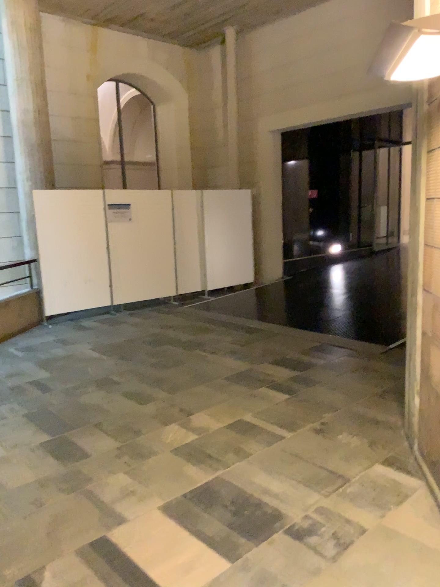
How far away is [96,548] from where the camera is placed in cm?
231

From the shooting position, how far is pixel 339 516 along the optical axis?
2480mm

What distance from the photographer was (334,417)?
3602 mm

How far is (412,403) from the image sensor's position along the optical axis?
2969 millimetres

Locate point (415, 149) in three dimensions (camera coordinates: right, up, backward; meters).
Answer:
(1.18, 0.86, -2.94)

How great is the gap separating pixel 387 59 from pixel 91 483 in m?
2.65

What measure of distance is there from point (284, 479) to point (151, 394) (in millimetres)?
1688

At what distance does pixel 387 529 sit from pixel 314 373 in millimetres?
2220

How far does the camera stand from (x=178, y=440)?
3.36 m

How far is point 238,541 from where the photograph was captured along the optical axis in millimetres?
2311

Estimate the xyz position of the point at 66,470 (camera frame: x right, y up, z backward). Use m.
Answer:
(-0.96, -1.11, -3.02)

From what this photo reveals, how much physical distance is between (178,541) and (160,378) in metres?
2.31

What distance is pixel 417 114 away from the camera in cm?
296

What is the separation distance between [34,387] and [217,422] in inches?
73.1

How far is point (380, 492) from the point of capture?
2.66 meters

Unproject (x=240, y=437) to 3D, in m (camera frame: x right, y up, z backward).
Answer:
(0.14, -1.01, -3.35)

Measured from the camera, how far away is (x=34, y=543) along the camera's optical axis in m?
2.35
